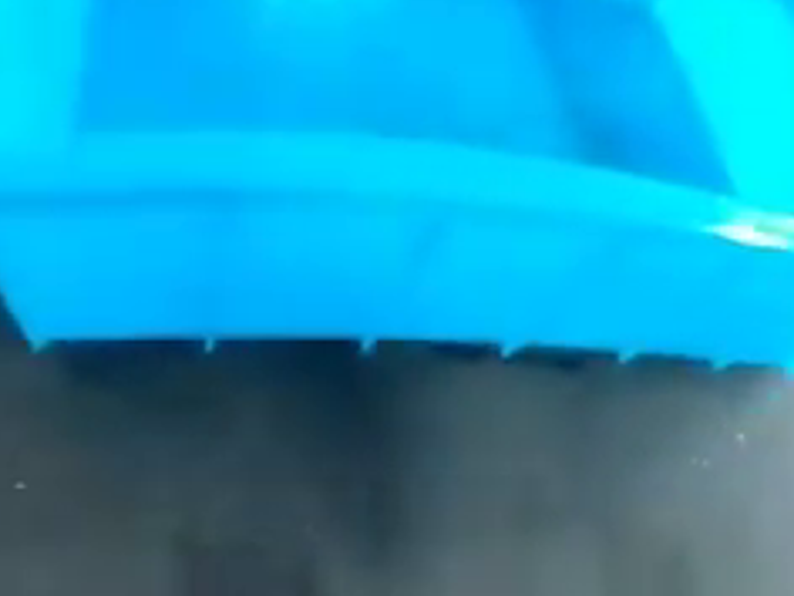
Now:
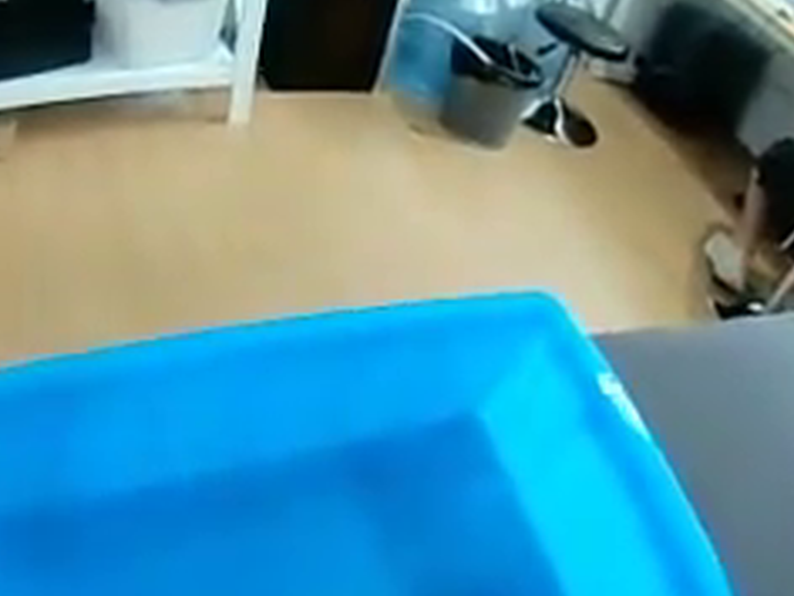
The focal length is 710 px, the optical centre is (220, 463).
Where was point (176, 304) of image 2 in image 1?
hidden
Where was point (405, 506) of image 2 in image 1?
[565, 39]
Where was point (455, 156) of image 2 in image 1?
hidden
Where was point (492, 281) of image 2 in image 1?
hidden
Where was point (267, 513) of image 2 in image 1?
out of view
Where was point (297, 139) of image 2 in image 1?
out of view
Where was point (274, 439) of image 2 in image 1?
out of view
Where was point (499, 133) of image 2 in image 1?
out of view
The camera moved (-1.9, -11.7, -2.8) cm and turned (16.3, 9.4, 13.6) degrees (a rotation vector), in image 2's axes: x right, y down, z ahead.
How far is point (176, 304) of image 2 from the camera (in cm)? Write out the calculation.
Match in image 1: hidden, so can't triangulate
Depth by eye ≈ 127.6 cm
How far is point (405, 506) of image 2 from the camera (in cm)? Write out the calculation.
Match in image 1: (565, 39)
Lens distortion: too large to triangulate
Depth by eye ≈ 26.2 cm
